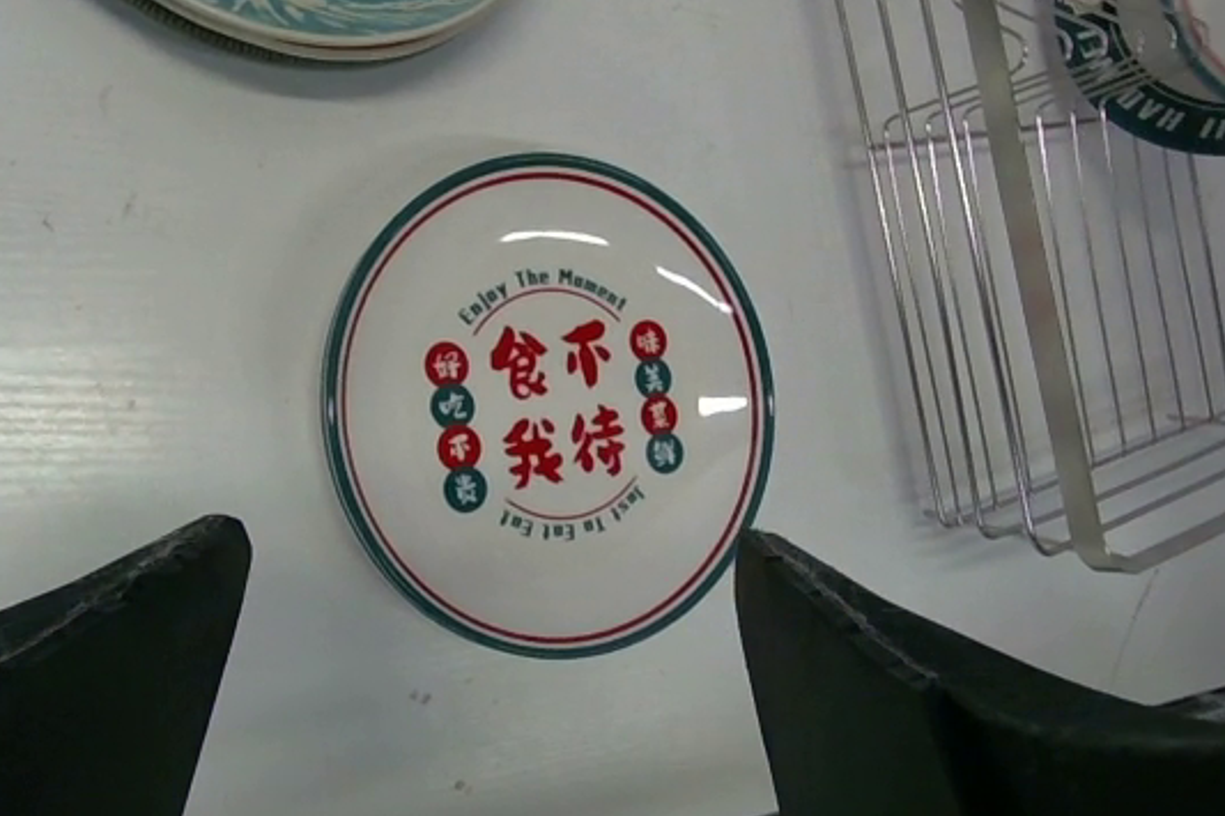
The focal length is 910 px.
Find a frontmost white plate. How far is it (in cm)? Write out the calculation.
Location: (550, 375)
Endpoints: (549, 155), (549, 656)
Size in the image = 656 - 155 = 501 px
True size ~ 19.8 cm
Distance = focal length * true size / size in the image = 910 * 19.8 / 501 = 36.0 cm
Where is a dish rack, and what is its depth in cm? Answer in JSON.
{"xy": [1023, 286], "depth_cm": 36.7}
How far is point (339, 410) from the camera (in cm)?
33.0
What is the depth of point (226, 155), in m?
0.329
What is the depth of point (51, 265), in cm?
30.3
